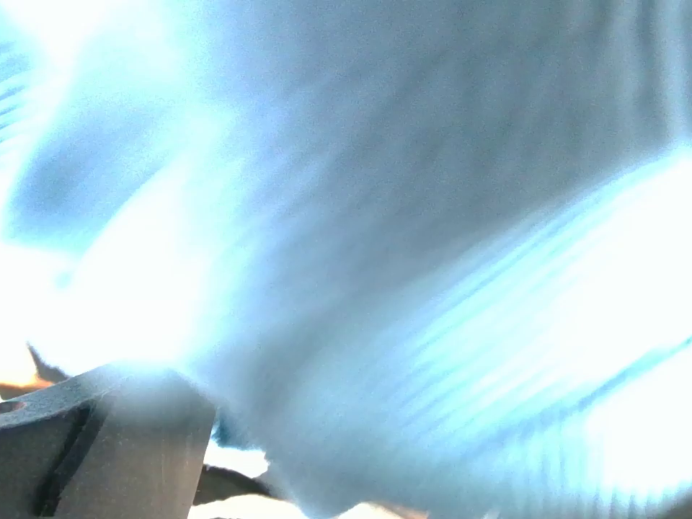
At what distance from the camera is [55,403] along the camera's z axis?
0.075m

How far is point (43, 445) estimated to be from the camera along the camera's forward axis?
63 millimetres

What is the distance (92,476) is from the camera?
7.4 centimetres

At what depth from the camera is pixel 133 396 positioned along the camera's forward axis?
0.088 meters

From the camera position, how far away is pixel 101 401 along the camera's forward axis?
7.9cm

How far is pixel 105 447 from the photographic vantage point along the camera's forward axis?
7.8 centimetres

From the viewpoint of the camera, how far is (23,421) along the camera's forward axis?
0.198 ft

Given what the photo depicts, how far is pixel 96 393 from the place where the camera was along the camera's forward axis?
82 mm

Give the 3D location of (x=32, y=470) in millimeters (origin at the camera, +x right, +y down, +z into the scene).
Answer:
(-41, 27, 61)

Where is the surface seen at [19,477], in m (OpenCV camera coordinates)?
(-0.041, 0.028, 0.060)

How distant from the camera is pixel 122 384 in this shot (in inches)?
3.45
